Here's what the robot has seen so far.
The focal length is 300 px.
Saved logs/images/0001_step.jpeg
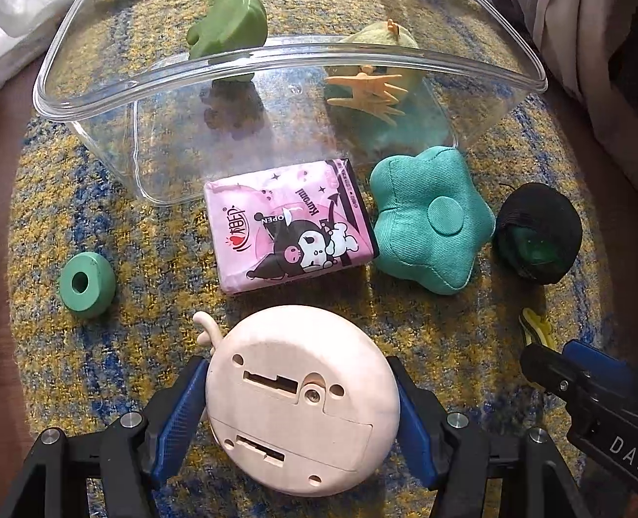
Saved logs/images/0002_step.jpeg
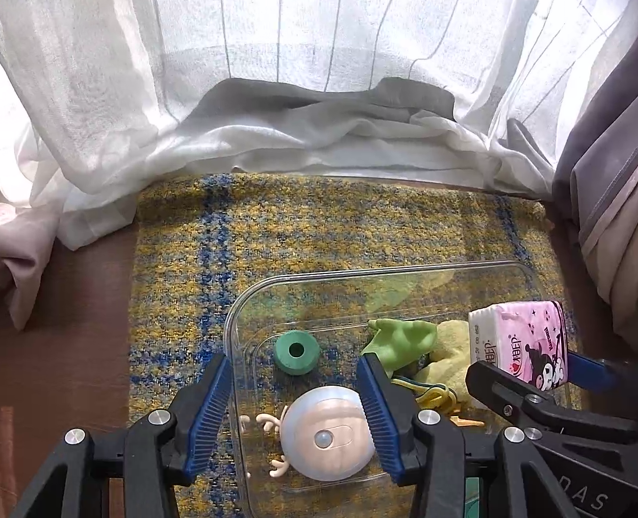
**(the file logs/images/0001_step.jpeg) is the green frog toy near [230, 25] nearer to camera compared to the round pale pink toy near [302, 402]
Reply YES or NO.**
NO.

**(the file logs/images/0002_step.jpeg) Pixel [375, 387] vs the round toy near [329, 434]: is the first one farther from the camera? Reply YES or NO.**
NO.

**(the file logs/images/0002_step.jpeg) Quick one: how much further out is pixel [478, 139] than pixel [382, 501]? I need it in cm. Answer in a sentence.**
Along the optical axis, pixel [478, 139] lies beyond pixel [382, 501] by 13 cm.

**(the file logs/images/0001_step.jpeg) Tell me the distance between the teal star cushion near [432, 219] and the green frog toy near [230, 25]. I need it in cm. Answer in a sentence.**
The distance of the teal star cushion near [432, 219] from the green frog toy near [230, 25] is about 14 cm.

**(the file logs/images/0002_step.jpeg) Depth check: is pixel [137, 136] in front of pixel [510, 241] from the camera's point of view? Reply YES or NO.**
YES.

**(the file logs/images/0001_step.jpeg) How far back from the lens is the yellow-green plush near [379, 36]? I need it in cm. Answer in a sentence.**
The yellow-green plush near [379, 36] has a depth from the camera of 13 cm.

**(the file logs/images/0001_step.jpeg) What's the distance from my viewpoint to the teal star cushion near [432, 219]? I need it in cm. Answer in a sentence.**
The distance between the lens and the teal star cushion near [432, 219] is 14 cm.

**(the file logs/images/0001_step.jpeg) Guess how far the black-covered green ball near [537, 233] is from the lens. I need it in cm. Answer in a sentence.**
Looking through the camera, the black-covered green ball near [537, 233] is about 13 cm away.

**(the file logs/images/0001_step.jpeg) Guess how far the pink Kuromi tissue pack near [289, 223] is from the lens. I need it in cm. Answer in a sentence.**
The distance from the camera to the pink Kuromi tissue pack near [289, 223] comes out to 12 cm.

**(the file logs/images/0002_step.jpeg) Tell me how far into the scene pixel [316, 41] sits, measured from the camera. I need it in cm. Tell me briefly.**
From the lens, pixel [316, 41] is about 24 cm away.

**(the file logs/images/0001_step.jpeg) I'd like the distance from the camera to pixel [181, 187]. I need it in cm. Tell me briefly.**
Pixel [181, 187] sits 14 cm from the camera.

